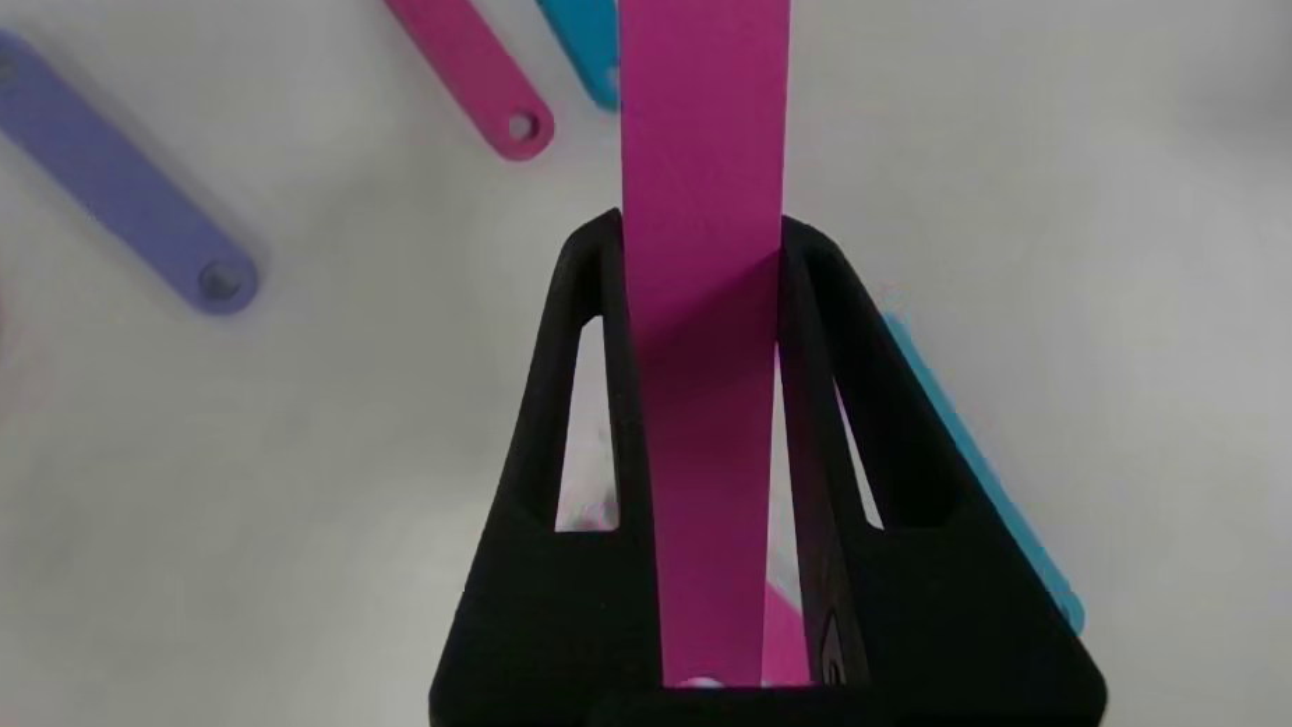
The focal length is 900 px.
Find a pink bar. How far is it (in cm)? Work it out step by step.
Position in the image: (702, 6)
Edge pixels: (625, 252), (777, 257)
Size in pixels = sqrt((777 - 625)^2 + (257 - 252)^2) = 152 px
Actual size ≈ 2.0 cm
Distance from the camera = focal length * actual size / size in pixels = 900 * 2.0 / 152 = 11.8 cm
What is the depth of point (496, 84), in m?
0.244
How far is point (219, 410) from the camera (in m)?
0.222
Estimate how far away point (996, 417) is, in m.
0.286
